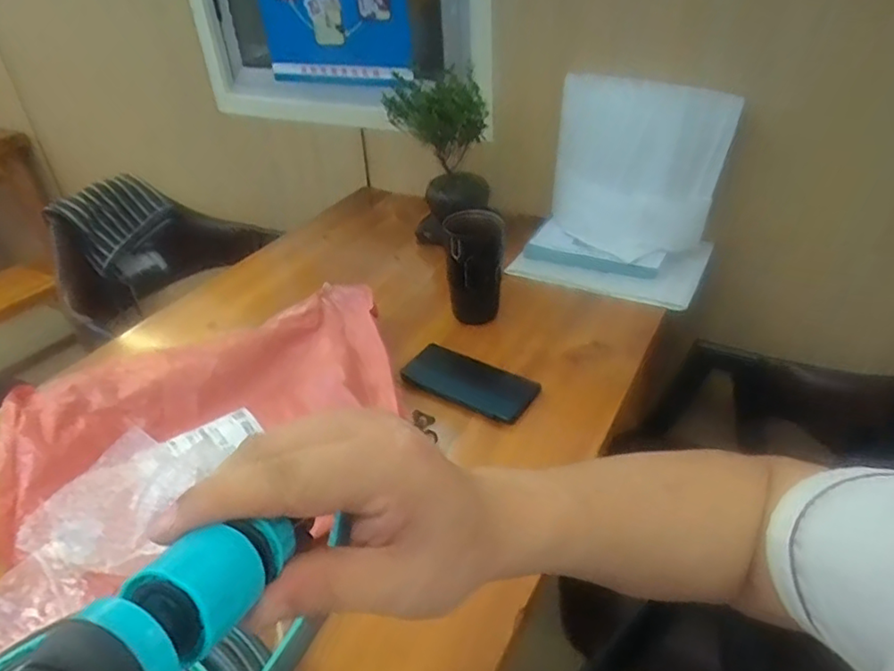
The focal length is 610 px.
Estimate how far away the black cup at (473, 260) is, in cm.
86.3
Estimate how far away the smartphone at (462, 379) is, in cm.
75.9
